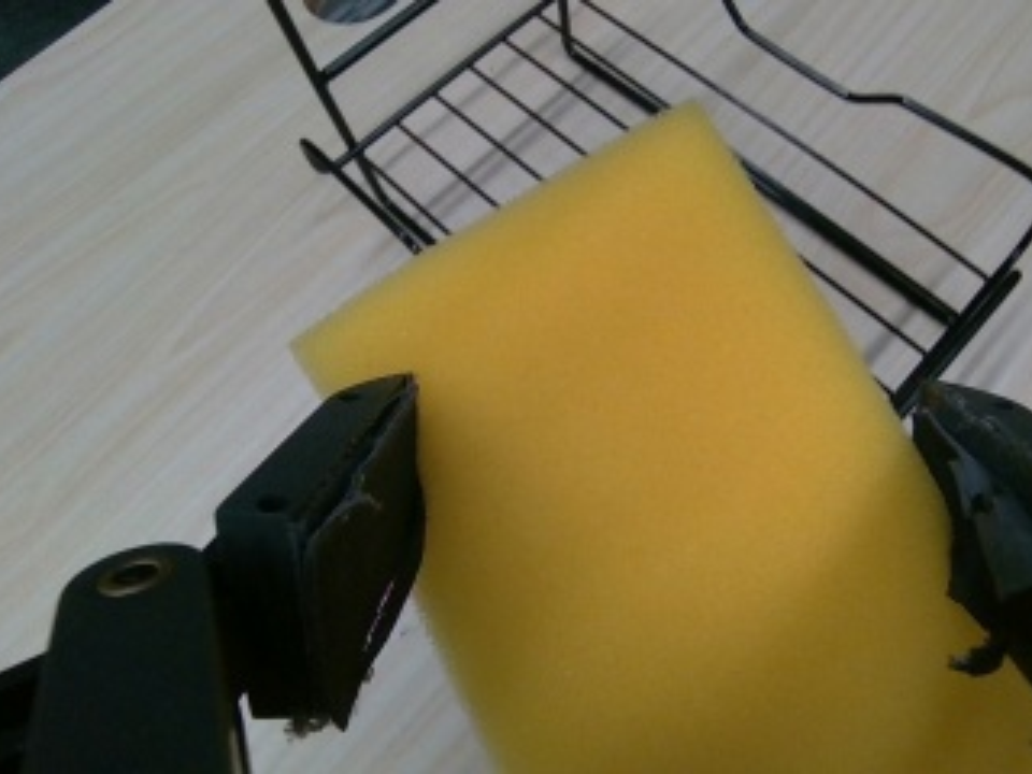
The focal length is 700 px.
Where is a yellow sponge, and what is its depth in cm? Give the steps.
Location: (694, 620)
Endpoints: (465, 702), (899, 428)
Span in the image = sqrt((899 - 465)^2 + (702 - 428)^2) = 513 px
Real span ≈ 6.8 cm
Depth = focal length * real span / span in the image = 700 * 6.8 / 513 = 9.3 cm
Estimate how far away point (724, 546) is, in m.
0.09
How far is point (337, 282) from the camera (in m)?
0.27
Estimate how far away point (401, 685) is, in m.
0.22
